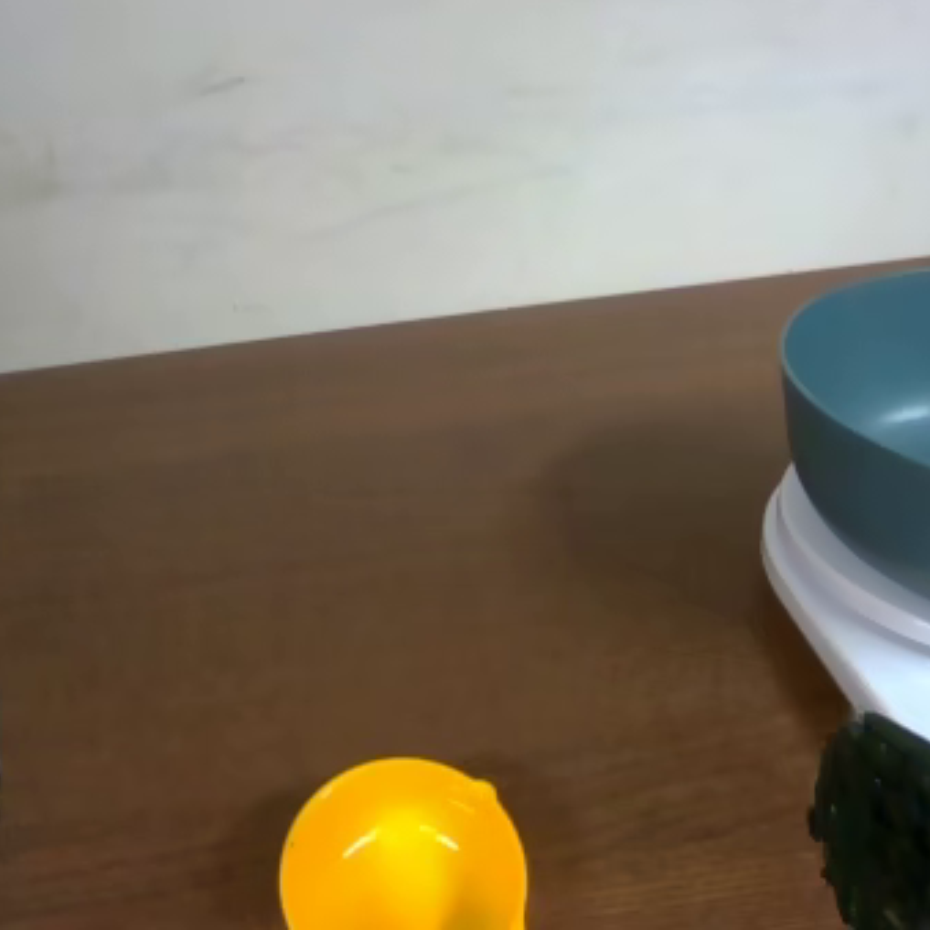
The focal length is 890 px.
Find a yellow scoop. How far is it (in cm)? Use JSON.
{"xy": [404, 851], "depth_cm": 25.1}
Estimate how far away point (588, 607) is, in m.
0.360
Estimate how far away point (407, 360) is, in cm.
57.6
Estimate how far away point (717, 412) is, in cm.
48.2
